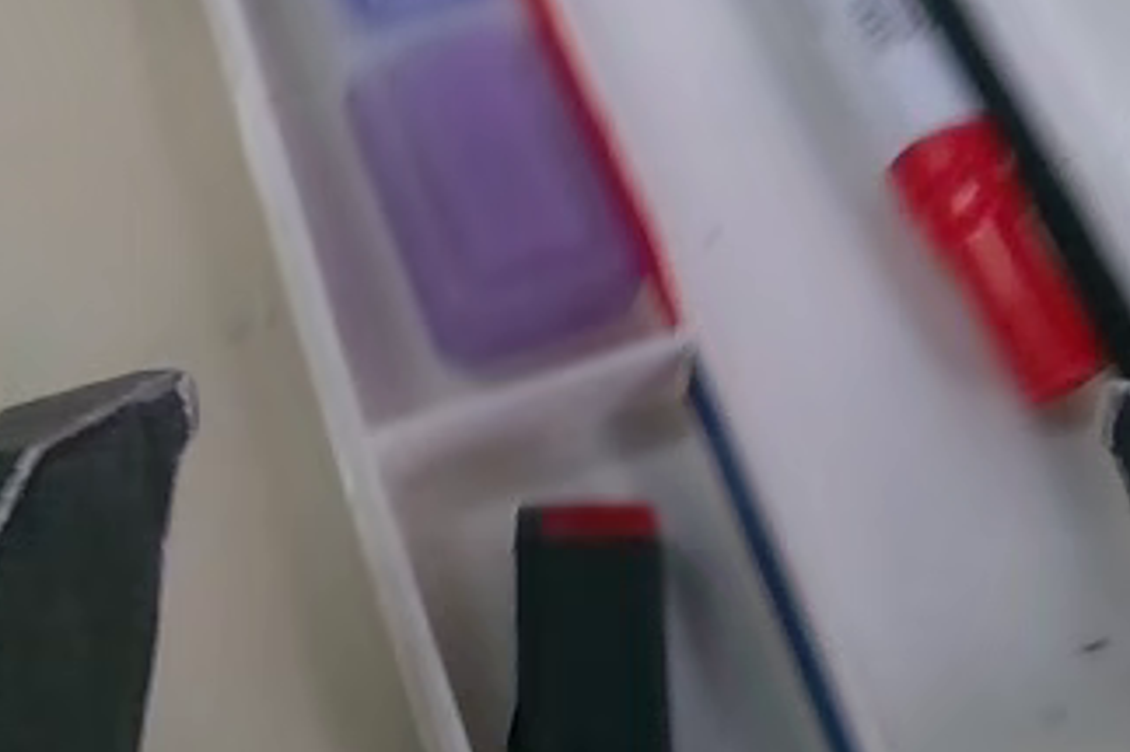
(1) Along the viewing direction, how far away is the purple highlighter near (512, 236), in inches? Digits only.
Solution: 6.2
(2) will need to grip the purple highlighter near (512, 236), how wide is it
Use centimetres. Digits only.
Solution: 2.5
